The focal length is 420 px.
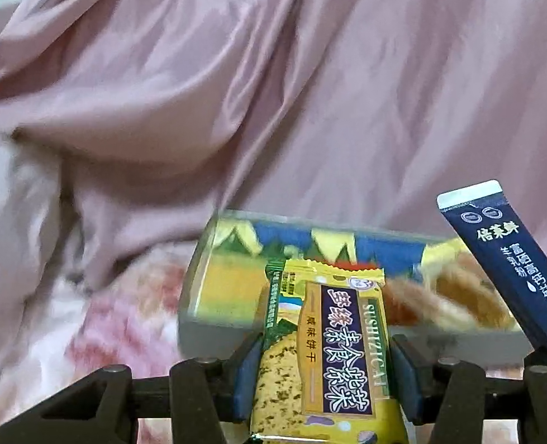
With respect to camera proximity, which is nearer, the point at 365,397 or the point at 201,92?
the point at 365,397

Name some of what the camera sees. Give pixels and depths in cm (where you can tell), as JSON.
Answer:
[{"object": "floral sheet", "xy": [112, 334], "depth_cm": 31.7}, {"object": "yellow biscuit packet", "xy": [324, 351], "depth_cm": 13.9}, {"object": "clear box", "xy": [223, 306]}]

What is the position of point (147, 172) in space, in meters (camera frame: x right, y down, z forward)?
(-0.137, -0.054, 0.438)

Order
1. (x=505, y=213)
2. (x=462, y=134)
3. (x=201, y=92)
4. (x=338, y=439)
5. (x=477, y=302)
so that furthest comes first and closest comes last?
(x=462, y=134), (x=201, y=92), (x=477, y=302), (x=505, y=213), (x=338, y=439)

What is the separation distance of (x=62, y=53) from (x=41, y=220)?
24.1cm

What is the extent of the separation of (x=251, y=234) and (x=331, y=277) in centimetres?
32.3

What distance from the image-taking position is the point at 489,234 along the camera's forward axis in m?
0.200

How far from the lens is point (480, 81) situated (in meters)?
0.522

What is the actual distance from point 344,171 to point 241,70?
222 millimetres

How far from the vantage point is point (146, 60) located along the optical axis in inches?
17.73

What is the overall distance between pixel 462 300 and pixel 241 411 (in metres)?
0.296

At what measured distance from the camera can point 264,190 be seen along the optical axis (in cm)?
59.5

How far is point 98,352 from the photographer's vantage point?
0.305 m

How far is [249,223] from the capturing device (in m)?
0.500

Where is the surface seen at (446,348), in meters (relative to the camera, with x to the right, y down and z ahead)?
(0.123, 0.091, 0.272)

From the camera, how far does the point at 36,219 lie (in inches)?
13.04

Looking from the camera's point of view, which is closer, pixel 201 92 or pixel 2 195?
pixel 2 195

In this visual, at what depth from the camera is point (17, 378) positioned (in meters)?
0.281
